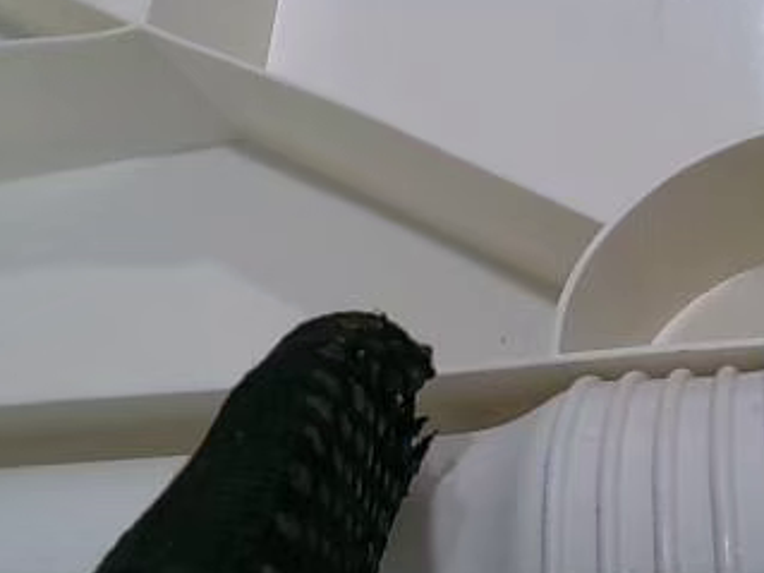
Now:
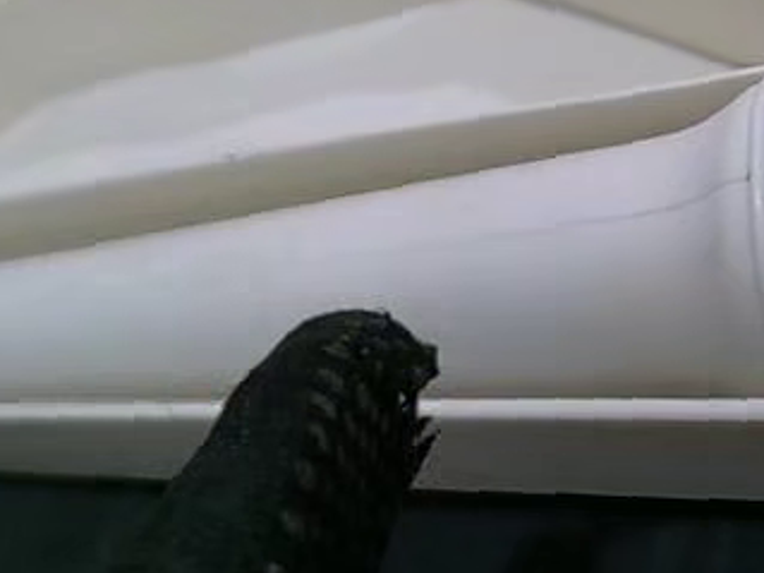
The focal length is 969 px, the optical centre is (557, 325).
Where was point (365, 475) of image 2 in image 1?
on the gripper
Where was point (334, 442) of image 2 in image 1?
on the gripper
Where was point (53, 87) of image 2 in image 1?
out of view
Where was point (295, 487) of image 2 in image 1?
on the gripper
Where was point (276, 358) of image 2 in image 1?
on the gripper
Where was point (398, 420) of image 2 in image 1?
on the gripper
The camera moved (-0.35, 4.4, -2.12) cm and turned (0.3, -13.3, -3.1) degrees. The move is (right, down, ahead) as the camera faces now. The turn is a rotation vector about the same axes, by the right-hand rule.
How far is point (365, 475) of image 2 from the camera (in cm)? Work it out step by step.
In image 1: it moves with the camera, so can't triangulate
Depth by eye ~ 8.1 cm
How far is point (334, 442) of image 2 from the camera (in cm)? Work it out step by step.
In image 1: it moves with the camera, so can't triangulate
Depth by eye ~ 7.6 cm
